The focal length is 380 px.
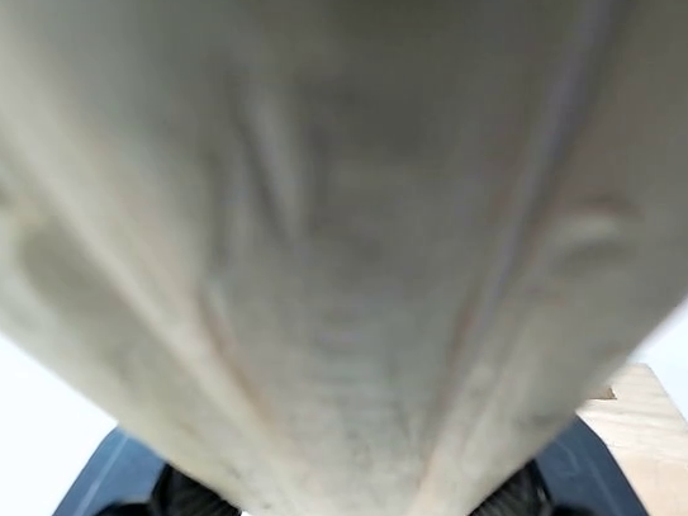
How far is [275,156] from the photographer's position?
0.114 ft

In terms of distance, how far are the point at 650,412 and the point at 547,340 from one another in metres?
0.28

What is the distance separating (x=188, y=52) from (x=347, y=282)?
0.076 feet

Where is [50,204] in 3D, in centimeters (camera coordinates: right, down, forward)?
(-2.8, -0.5, 3.9)

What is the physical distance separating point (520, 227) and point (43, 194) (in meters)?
0.05

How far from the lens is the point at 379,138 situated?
0.110ft

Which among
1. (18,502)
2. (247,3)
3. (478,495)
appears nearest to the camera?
(247,3)

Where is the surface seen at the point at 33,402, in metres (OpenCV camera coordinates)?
(-0.210, 0.098, 0.263)

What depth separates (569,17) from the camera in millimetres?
30

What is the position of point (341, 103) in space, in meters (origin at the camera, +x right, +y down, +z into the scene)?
(0.000, -0.012, 0.033)

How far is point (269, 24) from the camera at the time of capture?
0.103ft

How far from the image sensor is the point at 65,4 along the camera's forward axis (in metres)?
0.03

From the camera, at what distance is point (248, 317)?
0.134 feet

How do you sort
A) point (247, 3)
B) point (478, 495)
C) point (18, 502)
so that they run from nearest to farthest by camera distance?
point (247, 3), point (478, 495), point (18, 502)

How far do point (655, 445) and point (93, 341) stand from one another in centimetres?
28.9

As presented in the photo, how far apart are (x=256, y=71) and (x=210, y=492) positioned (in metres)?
0.06

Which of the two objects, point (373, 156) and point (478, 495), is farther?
point (478, 495)

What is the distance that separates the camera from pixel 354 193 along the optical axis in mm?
35

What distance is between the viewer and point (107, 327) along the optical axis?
0.04 m

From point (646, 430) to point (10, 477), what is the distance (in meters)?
0.38

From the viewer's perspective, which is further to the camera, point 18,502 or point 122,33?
point 18,502

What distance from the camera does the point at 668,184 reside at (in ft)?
0.12
